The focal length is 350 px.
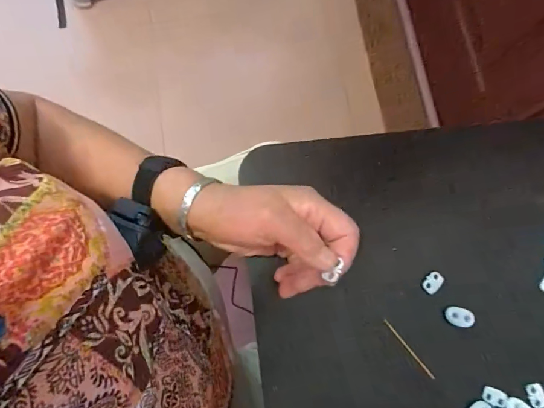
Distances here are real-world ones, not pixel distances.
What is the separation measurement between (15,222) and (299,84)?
135.3 cm

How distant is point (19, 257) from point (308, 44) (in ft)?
4.363

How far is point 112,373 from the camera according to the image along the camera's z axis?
19.5 centimetres

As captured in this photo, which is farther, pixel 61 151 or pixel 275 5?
pixel 275 5

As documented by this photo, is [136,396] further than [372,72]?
No

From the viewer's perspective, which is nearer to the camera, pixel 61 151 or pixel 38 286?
pixel 38 286

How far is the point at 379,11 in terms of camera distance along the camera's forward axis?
124.3 cm

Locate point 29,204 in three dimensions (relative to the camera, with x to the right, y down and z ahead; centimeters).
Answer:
(-14.0, 0.0, 19.8)

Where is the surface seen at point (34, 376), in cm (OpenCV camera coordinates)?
(-11.6, 8.4, 16.7)

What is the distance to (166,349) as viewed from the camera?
0.253 m

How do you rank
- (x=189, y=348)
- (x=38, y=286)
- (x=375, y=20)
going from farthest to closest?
(x=375, y=20), (x=189, y=348), (x=38, y=286)

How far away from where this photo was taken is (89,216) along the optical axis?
22.4cm

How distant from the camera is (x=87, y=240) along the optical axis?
0.210 metres

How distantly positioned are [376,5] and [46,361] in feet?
4.594

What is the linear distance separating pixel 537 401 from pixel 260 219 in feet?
0.911

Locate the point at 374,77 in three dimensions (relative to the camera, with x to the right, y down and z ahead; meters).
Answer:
(0.360, -0.448, 1.277)

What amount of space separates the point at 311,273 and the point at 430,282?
0.119 m

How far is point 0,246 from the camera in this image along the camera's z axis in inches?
6.99

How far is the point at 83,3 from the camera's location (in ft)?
3.909

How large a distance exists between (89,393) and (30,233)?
0.091m

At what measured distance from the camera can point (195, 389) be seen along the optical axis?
0.287 m

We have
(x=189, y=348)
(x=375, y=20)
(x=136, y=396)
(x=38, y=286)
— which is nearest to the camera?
(x=38, y=286)

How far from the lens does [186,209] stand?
0.268 meters
